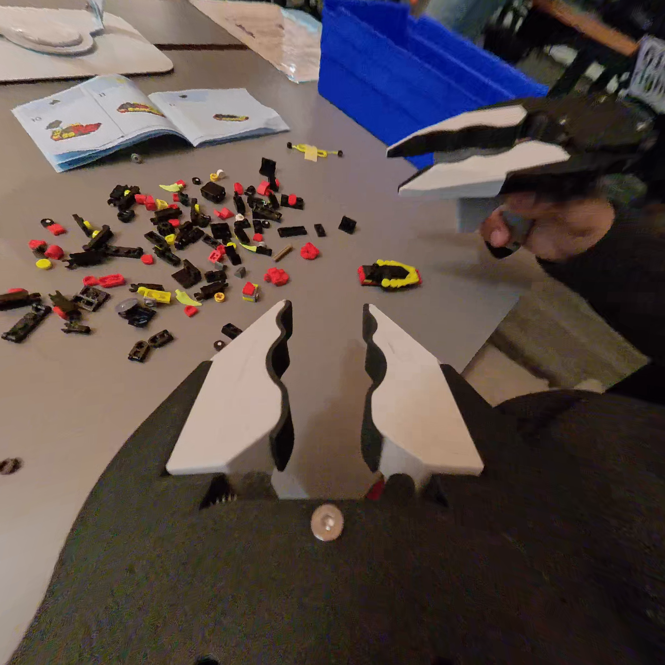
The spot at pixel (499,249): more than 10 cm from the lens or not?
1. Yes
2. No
1.
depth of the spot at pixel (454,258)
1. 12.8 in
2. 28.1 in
1.
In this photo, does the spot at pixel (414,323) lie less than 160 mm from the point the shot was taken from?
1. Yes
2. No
2.
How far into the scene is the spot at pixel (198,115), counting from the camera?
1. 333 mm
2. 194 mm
1.
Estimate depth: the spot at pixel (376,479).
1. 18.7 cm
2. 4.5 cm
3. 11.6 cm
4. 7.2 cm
1.
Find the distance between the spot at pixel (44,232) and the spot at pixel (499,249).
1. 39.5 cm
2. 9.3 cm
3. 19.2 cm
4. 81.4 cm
1.
